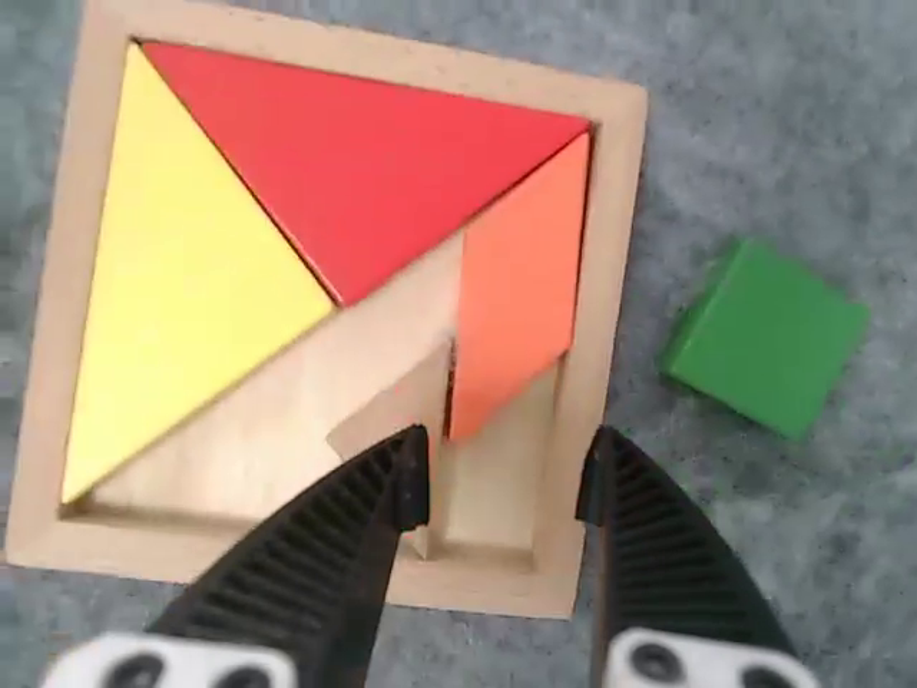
Question: Depth to the green square at (x=764, y=336), please. Give it in centimetres. Roughly is fine.
Answer: Estimated at 15 cm.

Question: Width across the green square at (x=764, y=336), please. Give it in centimetres. Roughly is fine.
Answer: Approximately 4 cm.

